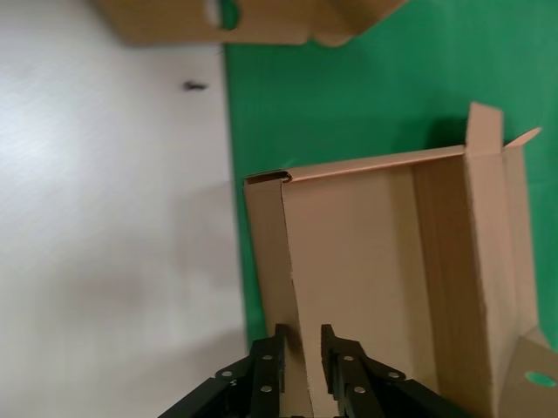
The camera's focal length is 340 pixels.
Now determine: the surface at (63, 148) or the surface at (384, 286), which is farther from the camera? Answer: surface at (384, 286)
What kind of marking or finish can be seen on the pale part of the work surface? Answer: It has a smooth, slightly shiny finish with bright glare and soft shadows.
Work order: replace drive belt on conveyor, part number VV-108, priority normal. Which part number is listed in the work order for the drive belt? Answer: VV-108
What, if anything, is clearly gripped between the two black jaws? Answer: Nothing is clearly gripped between the jaws, which are open near the cardboard.
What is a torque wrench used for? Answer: It is used to tighten a bolt or nut to a specific torque.
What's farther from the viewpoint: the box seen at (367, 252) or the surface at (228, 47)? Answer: box seen at (367, 252)
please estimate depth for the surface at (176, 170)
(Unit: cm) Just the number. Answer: 20.6
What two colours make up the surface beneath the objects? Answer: Green and white or light grey
